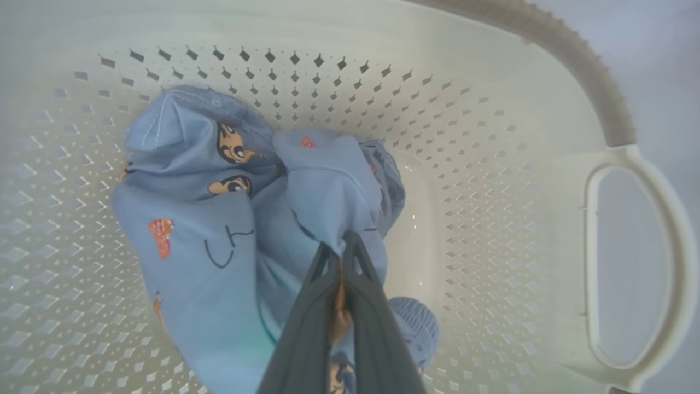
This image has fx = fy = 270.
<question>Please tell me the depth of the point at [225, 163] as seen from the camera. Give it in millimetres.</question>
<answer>168 mm</answer>
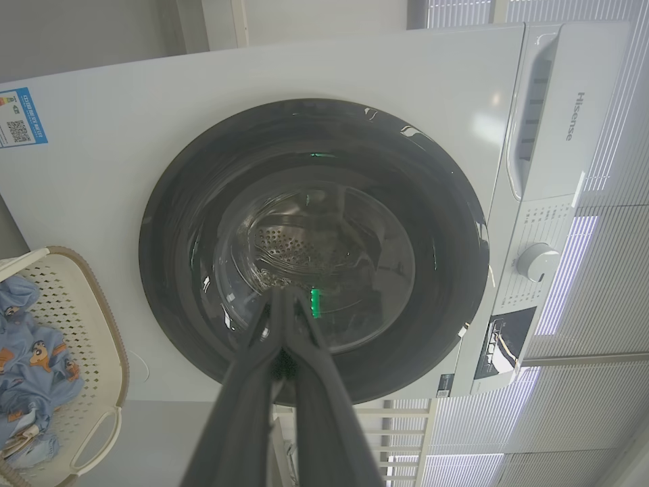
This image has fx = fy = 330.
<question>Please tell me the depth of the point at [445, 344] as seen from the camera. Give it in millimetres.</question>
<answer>501 mm</answer>
